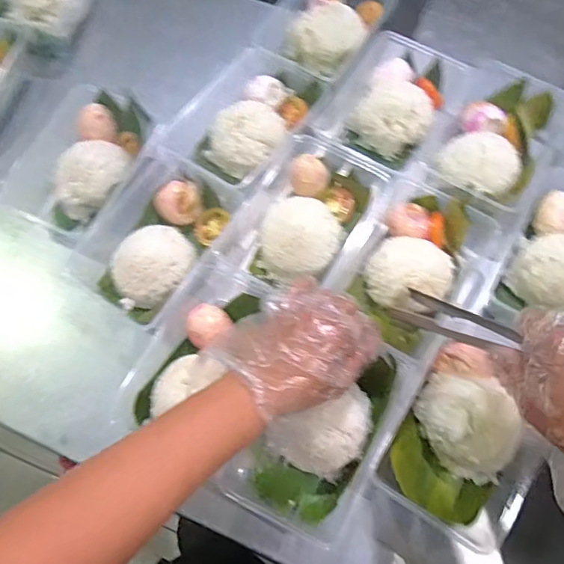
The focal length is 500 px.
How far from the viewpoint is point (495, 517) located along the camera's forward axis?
1.386 ft

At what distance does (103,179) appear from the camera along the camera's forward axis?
1.765ft

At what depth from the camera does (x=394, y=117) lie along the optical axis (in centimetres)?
54.5

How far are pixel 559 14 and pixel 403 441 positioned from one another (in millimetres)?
676

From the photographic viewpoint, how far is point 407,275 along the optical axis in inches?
18.58

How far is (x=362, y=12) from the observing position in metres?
0.616

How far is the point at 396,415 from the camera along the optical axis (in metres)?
0.431

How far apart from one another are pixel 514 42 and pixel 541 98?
0.223 meters

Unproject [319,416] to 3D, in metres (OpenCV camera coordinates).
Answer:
(0.031, 0.113, 0.419)

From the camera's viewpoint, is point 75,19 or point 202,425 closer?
point 202,425

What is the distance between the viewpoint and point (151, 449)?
32.4 centimetres

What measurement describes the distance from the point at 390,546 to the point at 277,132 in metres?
0.420

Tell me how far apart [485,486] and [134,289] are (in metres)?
0.375

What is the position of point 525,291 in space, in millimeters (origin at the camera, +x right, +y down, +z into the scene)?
(242, 9, 494)

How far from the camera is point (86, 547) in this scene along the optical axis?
28.7cm

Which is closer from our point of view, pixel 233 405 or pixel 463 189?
pixel 233 405

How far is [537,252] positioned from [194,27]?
50.5 centimetres

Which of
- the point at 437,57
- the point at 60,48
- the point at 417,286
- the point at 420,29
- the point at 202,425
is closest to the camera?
the point at 202,425

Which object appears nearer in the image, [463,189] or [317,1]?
[463,189]

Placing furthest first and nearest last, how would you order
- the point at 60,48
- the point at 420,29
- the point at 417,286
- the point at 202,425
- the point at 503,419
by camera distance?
the point at 420,29 → the point at 60,48 → the point at 417,286 → the point at 503,419 → the point at 202,425

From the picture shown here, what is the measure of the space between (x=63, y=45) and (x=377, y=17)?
0.402 metres

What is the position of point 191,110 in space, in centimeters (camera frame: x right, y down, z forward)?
(-10.0, -19.0, 55.2)

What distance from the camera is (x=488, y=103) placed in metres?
0.546
